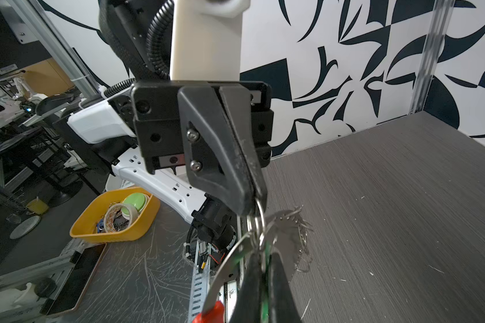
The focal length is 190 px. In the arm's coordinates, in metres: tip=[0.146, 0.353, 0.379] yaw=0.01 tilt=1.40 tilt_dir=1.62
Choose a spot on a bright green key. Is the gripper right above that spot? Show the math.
Bright green key: at (264, 308)
Where the gripper would land: below the image
Error right in the image ≈ 0.005 m
Error up in the image ≈ -0.023 m (measured in the arm's xy plane; from this camera angle, the point appears above the landing spot)
Image right, in the arm's axes = (cos(yaw), sin(yaw)) = (cos(0.01), sin(0.01)) = (1.000, 0.010)
Image up, in the arm's axes = (-sin(yaw), cos(yaw)) = (-0.010, 1.000)
Move = error right × image right + error up × image up = 0.005 × (1.000, 0.010) + (-0.023) × (-0.010, 1.000) = (0.005, -0.023) m
Target = tip + move = (0.146, 0.353) + (0.005, -0.023) = (0.151, 0.330) m
Length of the move = √(0.005² + (-0.023)²) = 0.024 m
Lined up (within 0.02 m)? 0.024 ≥ 0.02, so no
